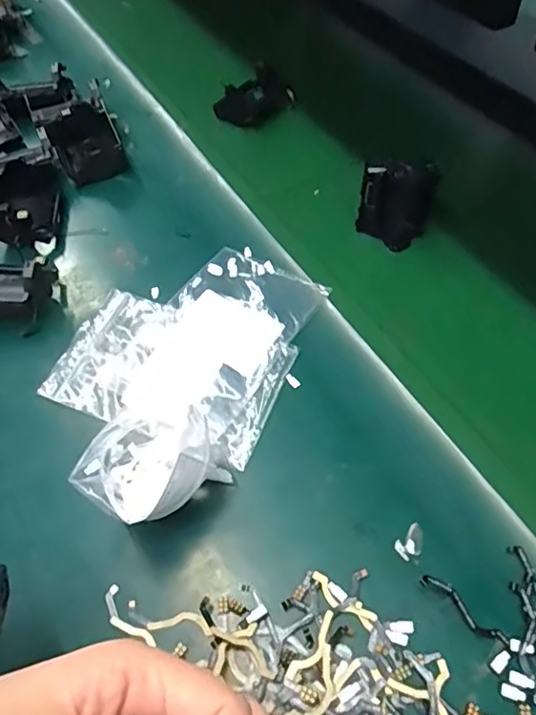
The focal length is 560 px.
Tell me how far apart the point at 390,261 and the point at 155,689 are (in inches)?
13.76

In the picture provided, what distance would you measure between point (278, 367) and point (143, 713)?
0.741 ft

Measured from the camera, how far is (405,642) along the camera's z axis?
0.903 ft

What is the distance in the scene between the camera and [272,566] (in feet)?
0.98

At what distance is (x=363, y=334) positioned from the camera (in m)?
0.40

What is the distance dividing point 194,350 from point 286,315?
70 millimetres

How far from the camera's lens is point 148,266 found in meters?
0.44

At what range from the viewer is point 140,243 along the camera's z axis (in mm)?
457

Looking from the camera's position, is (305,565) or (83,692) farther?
(305,565)

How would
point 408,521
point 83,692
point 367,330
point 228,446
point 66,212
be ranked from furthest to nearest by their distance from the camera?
point 66,212 → point 367,330 → point 228,446 → point 408,521 → point 83,692

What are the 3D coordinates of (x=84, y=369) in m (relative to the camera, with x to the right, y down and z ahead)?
(-0.127, 0.008, 0.383)

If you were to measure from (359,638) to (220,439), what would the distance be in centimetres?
13.6

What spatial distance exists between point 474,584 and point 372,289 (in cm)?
22.0

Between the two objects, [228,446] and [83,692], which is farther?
[228,446]

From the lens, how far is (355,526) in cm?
31.4

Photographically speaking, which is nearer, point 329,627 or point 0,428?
point 329,627

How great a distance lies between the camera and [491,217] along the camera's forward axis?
26.69 inches

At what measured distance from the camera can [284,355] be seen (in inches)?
14.92

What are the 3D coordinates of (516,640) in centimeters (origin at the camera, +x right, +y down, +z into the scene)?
(12.2, 13.9, 27.3)

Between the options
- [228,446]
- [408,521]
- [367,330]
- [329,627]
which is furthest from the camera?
[367,330]

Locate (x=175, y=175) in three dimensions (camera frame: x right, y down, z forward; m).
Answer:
(-0.083, -0.164, 0.501)

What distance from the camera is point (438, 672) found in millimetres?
267

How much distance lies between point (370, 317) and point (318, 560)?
0.18m
